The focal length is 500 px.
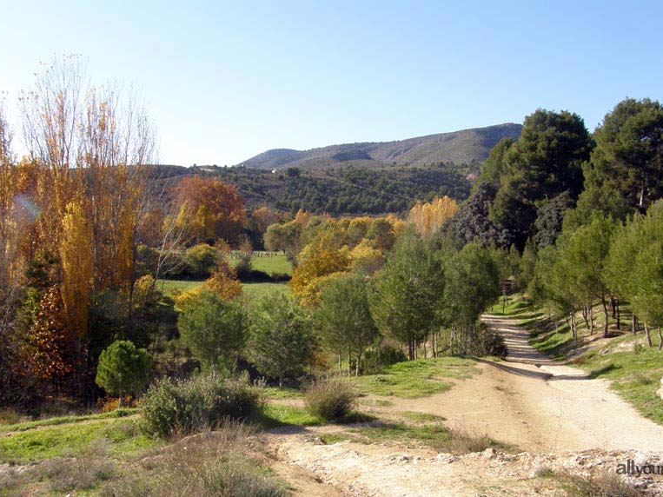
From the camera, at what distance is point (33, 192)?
74.3ft

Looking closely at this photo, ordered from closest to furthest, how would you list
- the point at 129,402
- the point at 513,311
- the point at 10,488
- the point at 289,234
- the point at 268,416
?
the point at 10,488
the point at 268,416
the point at 129,402
the point at 513,311
the point at 289,234

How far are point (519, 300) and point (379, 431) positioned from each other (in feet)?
144

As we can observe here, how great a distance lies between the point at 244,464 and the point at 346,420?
4.91 metres

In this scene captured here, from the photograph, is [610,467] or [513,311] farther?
[513,311]

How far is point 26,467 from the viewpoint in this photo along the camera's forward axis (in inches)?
299

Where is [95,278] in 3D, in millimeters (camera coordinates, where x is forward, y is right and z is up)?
(21834, -10250, -1304)

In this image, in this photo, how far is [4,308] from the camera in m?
18.4

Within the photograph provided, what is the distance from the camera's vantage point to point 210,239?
67.3 meters

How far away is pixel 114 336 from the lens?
2037cm

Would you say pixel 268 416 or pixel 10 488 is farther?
pixel 268 416

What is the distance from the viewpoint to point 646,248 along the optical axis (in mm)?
20728

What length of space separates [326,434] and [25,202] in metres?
19.3

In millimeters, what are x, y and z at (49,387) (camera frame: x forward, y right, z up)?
(18143, -10130, -5023)

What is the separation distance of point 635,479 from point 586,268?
78.0ft

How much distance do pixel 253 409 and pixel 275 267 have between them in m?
46.2

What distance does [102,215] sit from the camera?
75.5ft

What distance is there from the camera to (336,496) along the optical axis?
6.05 meters

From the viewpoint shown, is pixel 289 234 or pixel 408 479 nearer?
pixel 408 479

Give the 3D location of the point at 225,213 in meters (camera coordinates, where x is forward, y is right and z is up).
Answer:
(70.73, -14.96, 4.96)

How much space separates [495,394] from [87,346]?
49.6 feet

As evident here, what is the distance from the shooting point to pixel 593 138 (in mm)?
47945

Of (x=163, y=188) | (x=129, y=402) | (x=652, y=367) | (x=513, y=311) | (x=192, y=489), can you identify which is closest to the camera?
(x=192, y=489)
